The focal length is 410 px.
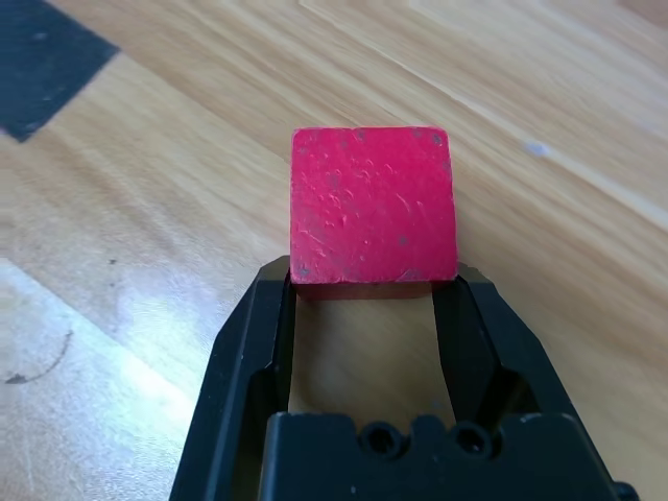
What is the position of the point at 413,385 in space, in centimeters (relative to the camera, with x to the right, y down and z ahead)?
(2.6, 4.1, 12.3)

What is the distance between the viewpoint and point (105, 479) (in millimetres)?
113

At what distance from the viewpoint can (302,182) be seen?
0.10 meters

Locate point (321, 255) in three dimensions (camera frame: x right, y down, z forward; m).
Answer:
(-0.001, 0.001, 0.096)

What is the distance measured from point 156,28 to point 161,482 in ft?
0.52

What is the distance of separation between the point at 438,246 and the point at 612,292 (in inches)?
3.09

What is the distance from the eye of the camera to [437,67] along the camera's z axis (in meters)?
0.15

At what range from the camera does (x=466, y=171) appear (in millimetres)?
144

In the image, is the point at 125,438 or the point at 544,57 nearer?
the point at 125,438

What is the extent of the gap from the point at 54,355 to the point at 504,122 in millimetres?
170

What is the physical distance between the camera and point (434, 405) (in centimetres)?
12.2

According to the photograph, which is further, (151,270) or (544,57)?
(544,57)

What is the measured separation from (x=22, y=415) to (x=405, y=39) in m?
0.18

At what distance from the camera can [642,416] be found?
0.403 ft

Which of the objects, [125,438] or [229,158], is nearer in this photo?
[125,438]

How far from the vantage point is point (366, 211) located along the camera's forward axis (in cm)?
9.8

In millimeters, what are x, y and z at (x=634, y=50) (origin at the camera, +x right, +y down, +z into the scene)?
(123, -80, 161)

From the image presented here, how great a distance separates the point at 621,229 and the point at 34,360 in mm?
195

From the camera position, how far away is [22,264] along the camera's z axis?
129 millimetres

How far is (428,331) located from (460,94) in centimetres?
8.9

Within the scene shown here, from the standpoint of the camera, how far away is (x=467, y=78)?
155mm
